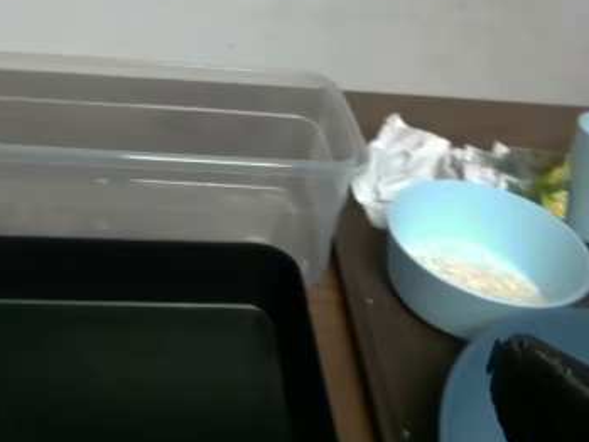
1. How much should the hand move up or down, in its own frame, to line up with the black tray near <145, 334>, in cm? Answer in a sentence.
Move 14.2cm down.
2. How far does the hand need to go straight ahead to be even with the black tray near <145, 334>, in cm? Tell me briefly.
Roughly 16.0cm.
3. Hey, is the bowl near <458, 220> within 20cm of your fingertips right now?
No.
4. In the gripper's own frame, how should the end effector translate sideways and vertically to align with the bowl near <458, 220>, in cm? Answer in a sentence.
Shift 14.9cm right and 12.5cm down.
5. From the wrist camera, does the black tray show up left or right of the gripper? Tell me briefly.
Left, that's it.
